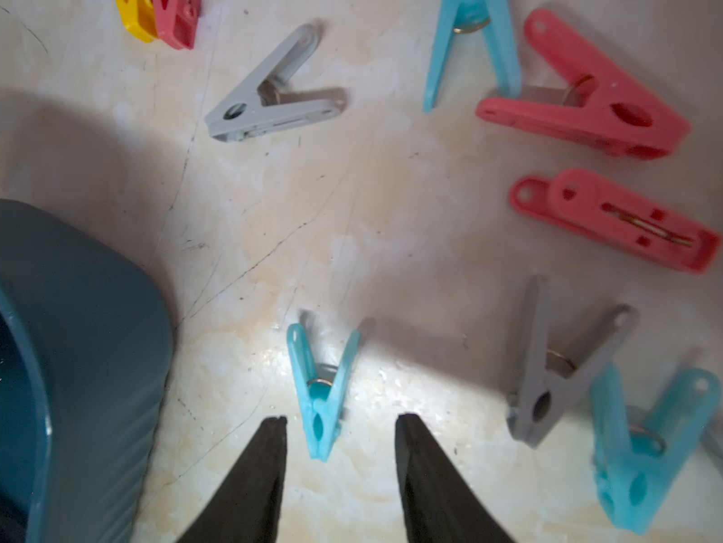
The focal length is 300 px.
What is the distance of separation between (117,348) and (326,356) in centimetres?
8.4

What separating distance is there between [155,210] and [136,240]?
0.020m

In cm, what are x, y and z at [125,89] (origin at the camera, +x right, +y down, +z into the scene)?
(-11.8, -8.4, 14.0)

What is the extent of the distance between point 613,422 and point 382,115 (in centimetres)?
13.1

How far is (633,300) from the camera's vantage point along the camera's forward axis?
0.114 m

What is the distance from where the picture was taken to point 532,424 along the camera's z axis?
0.118 m

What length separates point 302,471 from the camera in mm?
149

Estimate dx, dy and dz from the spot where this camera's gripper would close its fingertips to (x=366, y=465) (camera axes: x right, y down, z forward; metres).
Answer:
(0.005, 0.034, 0.047)

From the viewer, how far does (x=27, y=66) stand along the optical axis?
5.88 inches

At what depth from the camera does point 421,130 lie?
0.119m

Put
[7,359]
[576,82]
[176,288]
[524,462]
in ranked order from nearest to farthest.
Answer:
[576,82]
[524,462]
[176,288]
[7,359]

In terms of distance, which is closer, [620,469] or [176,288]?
[620,469]

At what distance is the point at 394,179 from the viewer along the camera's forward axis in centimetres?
12.3

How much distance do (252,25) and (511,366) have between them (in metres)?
0.169

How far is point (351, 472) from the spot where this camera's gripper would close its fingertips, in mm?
62

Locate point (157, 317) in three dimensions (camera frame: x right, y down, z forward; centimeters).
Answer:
(-9.7, 2.0, 13.6)

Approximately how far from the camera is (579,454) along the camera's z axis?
0.409ft

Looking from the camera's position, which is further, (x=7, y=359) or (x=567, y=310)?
(x=7, y=359)

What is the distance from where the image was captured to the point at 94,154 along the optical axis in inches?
5.84

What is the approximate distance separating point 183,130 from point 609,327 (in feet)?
0.628

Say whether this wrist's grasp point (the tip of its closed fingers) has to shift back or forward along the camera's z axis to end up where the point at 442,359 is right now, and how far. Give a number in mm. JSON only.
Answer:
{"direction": "forward", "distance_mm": 34}

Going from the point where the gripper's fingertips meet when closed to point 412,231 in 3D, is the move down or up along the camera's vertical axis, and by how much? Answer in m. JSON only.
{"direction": "up", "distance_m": 0.065}

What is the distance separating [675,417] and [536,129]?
0.101 m

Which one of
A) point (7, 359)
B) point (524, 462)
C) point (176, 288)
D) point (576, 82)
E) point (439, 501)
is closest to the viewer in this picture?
point (439, 501)

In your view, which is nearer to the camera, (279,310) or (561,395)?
(561,395)

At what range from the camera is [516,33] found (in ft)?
0.356

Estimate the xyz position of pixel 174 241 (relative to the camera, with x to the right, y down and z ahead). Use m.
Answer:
(-0.095, -0.014, 0.146)
